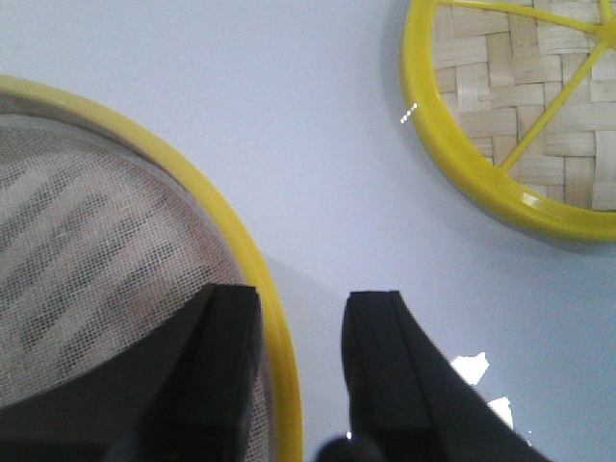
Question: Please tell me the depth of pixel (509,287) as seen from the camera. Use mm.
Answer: 266

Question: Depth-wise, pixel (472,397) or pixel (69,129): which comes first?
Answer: pixel (472,397)

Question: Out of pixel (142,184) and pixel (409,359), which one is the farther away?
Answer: pixel (142,184)

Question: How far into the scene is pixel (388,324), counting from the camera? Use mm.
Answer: 99

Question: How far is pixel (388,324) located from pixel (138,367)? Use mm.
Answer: 49

